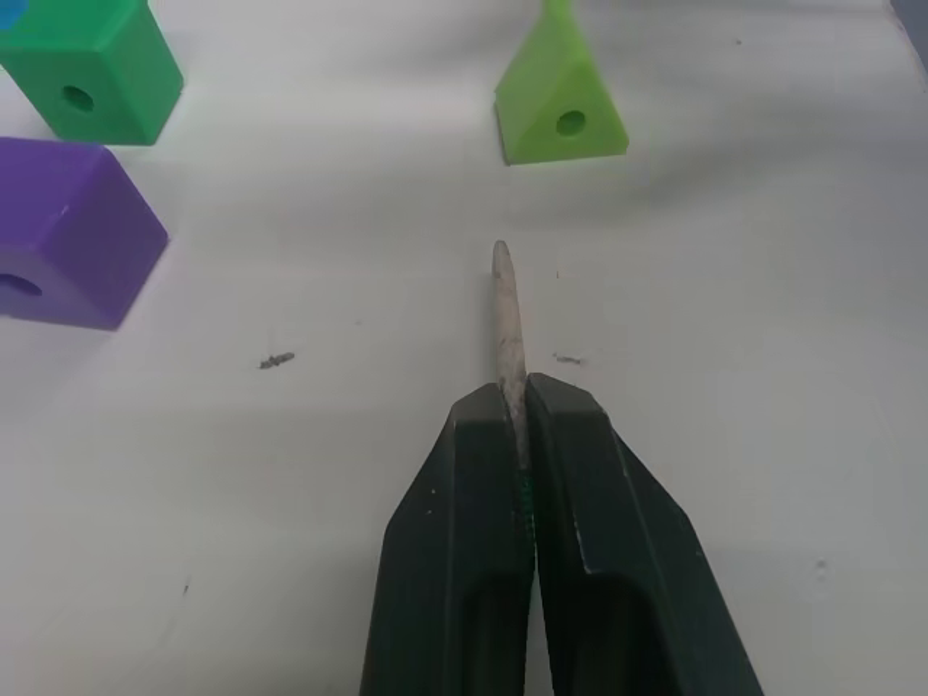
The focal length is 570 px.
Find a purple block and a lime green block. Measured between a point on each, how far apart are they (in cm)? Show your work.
Purple block: at (81, 238), depth: about 11.1 cm
Lime green block: at (556, 112), depth: about 13.6 cm
Offset across the image: about 10.3 cm
Depth offset = 13.6 - 11.1 = 2.5 cm
Straight-line distance = sqrt(offset across the image^2 + depth offset^2) = sqrt(10.3^2 + 2.5^2) = 10.6 cm
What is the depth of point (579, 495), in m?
0.065
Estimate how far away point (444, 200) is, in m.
0.142
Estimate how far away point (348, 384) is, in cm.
11.5
